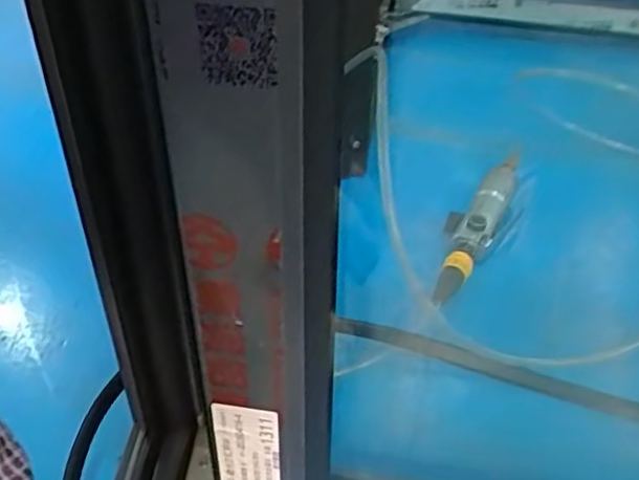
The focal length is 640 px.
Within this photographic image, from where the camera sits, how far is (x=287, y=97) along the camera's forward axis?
0.185m

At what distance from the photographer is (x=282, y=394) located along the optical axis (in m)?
0.273

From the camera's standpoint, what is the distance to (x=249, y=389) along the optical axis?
0.273m

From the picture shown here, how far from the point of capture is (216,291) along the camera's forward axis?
0.794ft

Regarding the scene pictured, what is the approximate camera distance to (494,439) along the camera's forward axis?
517mm

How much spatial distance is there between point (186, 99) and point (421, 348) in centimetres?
39.6

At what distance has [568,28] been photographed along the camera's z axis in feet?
3.650

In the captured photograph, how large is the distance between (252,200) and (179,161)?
26 mm

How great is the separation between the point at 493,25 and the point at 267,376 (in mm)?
1034

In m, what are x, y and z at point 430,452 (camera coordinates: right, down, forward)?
(0.089, 0.171, 0.518)

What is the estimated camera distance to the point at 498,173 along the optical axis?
2.374ft

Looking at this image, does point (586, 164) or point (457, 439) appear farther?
point (586, 164)

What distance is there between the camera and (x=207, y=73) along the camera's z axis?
18.6cm

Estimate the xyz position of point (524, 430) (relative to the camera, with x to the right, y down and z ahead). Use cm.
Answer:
(16.4, 15.2, 51.4)

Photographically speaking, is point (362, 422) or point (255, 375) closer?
point (255, 375)

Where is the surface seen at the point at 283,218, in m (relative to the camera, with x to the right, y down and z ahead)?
(-0.012, -0.007, 0.213)

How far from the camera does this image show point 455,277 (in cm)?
60.5

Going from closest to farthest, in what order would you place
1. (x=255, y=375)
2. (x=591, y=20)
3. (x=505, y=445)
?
(x=255, y=375)
(x=505, y=445)
(x=591, y=20)

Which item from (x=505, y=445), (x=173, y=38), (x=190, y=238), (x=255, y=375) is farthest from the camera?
(x=505, y=445)

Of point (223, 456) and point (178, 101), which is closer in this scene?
point (178, 101)

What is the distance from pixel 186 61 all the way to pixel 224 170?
37 mm

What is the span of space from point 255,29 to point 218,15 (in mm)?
11

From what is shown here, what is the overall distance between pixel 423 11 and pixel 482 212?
0.630 metres
